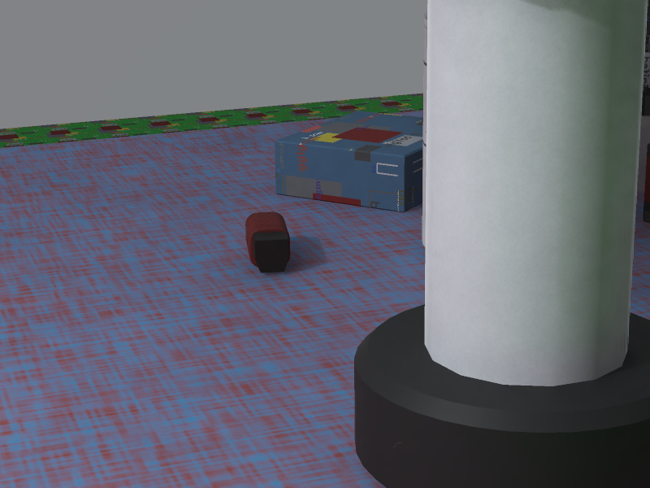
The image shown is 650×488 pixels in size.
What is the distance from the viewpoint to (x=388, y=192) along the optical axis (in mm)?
662

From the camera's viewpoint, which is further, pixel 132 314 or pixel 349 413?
pixel 132 314

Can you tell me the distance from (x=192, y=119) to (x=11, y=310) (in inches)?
186.58

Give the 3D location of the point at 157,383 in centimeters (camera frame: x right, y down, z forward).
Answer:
(-5.8, 4.8, 46.0)

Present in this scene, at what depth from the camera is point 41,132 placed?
16.569ft

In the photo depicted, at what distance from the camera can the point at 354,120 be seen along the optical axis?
28.85 inches

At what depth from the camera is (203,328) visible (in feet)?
1.674

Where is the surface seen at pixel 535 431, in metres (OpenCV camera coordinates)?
(0.055, 0.049, 0.347)

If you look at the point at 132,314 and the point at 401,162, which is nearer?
the point at 132,314

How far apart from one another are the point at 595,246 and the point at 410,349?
66 millimetres

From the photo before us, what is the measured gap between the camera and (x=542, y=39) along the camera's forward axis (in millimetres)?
338

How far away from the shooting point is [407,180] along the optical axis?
2.160ft

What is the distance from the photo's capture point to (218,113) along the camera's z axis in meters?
5.343

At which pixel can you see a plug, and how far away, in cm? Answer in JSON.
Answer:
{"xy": [267, 241], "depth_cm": 56.5}

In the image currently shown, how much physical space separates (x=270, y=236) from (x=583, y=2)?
0.256 metres

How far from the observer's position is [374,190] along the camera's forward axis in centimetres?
66.6

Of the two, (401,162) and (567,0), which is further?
(401,162)

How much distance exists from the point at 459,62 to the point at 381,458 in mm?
113
